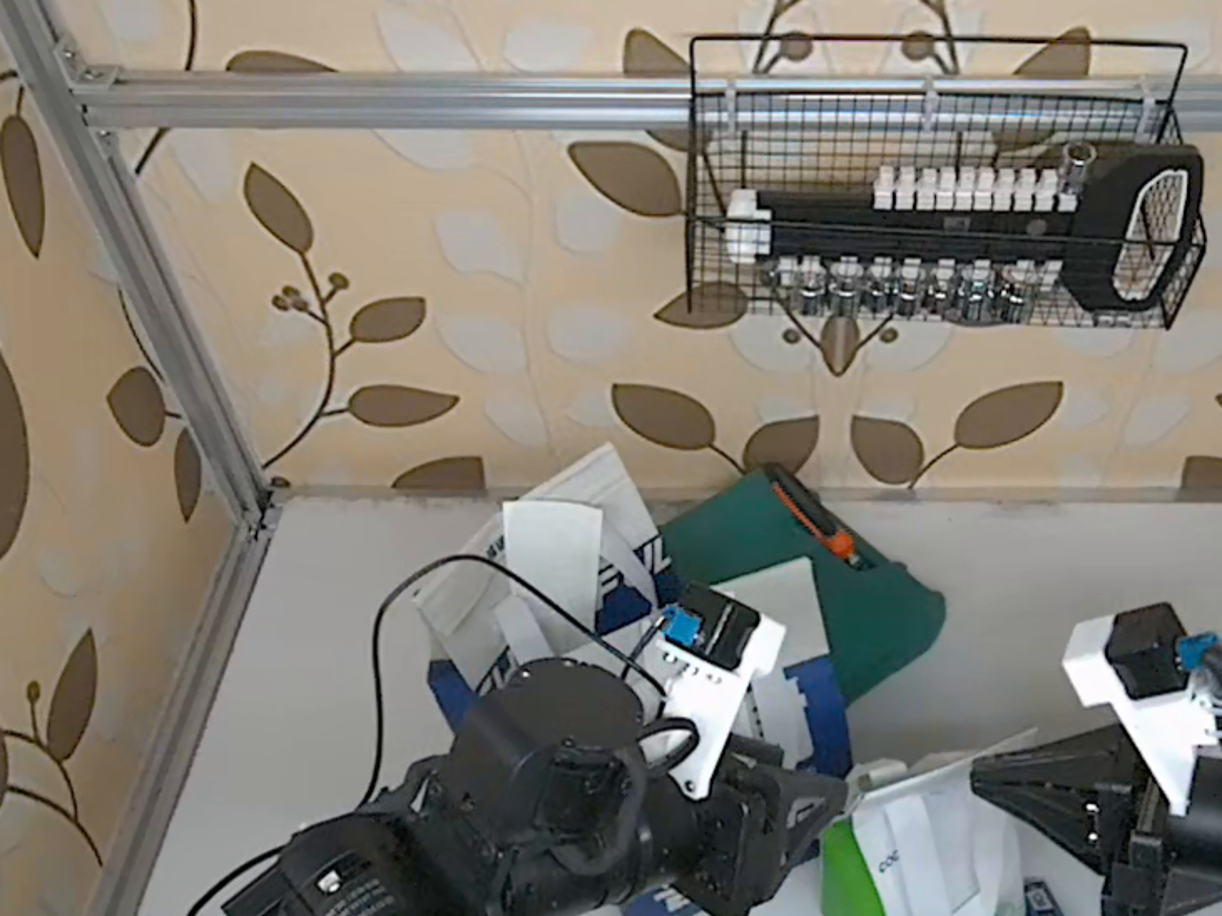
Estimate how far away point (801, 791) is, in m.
0.58
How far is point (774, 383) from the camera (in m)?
1.16
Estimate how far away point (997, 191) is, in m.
0.83
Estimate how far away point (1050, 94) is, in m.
0.92
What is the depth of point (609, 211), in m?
1.02
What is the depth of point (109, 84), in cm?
92.0
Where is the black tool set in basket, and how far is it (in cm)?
(1119, 224), 85.4 cm
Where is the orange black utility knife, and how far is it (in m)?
(784, 483), 1.102 m
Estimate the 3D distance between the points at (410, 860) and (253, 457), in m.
0.88
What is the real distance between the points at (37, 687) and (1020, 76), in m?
0.88
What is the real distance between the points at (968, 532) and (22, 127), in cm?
85.4
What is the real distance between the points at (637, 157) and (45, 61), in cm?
43.4
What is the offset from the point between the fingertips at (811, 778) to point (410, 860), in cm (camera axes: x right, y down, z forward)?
-16.4, 1.0, -17.0
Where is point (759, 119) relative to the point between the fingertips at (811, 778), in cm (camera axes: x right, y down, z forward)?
-2.7, -46.3, 28.1
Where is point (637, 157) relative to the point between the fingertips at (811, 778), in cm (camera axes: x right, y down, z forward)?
-12.5, -45.3, 33.2
